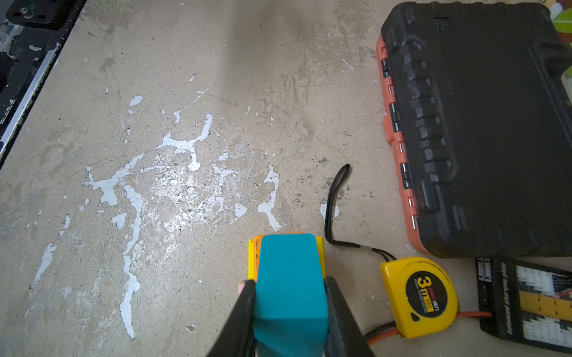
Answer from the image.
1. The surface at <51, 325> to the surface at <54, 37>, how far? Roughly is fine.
13 in
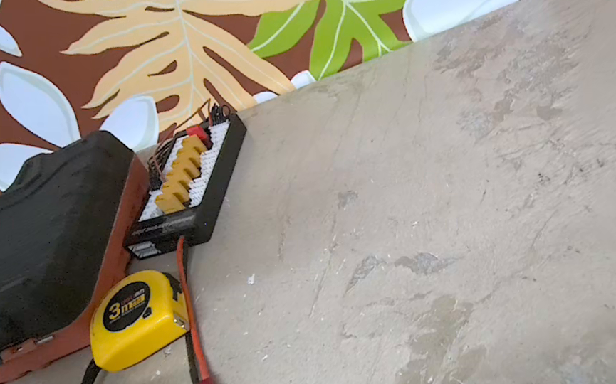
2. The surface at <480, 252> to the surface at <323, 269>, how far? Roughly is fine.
4 in
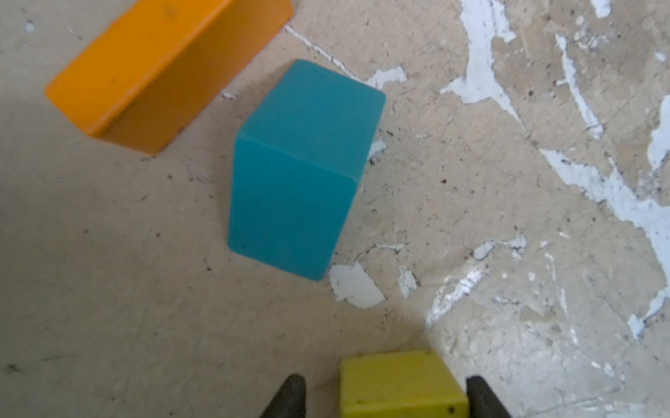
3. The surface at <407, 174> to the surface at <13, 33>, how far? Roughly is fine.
5 in
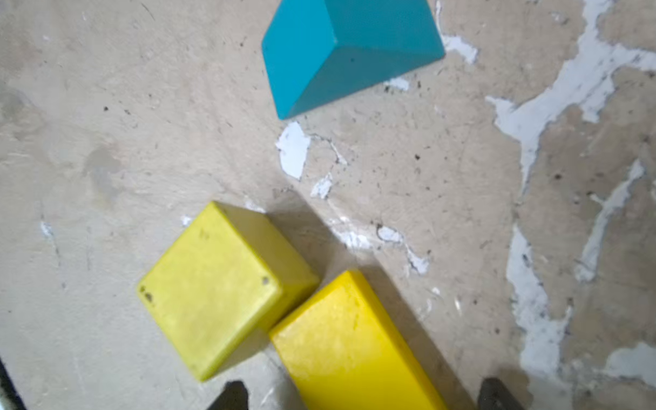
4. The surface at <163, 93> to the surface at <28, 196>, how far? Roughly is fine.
3 in
